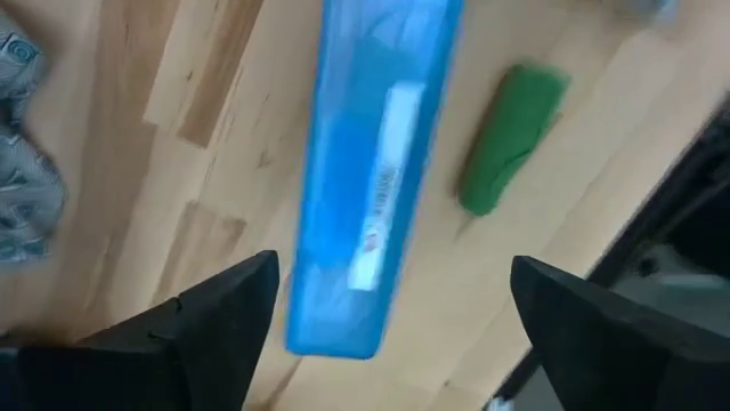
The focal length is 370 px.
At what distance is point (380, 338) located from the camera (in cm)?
15.2

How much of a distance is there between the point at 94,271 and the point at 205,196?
108mm

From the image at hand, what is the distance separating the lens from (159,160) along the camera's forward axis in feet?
0.832

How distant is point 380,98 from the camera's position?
115 mm

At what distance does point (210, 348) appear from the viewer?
70 millimetres

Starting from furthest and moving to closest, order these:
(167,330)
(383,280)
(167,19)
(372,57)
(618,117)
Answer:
(618,117) → (167,19) → (383,280) → (372,57) → (167,330)

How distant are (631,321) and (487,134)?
0.644 ft

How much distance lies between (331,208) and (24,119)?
245 millimetres

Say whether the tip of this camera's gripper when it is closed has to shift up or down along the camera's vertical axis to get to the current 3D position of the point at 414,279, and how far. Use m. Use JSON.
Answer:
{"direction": "down", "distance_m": 0.039}

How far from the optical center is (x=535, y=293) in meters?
0.094

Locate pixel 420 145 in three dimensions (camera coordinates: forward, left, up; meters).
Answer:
(0.123, -0.017, 0.021)

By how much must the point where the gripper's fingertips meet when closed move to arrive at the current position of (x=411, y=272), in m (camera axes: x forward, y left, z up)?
(0.191, -0.025, -0.033)

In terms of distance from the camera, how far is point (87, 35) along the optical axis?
0.224 metres

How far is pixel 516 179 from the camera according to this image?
0.913ft

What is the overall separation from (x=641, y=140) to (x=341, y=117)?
26.7cm

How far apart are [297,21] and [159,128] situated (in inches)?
4.57

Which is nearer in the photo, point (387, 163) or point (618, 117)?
point (387, 163)

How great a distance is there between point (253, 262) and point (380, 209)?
0.047m

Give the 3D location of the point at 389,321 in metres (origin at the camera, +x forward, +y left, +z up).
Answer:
(0.317, -0.019, -0.097)

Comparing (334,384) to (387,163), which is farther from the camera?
(334,384)

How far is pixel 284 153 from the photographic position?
258 mm

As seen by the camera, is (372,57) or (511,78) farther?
(511,78)

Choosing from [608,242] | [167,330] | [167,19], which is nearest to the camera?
[167,330]

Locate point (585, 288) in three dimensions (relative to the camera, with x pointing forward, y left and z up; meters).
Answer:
(0.083, -0.049, -0.018)

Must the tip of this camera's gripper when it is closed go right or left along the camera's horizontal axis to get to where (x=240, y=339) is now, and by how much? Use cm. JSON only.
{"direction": "left", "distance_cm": 3.9}

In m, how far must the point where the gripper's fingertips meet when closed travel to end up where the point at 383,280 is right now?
0.031

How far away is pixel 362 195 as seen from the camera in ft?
0.412
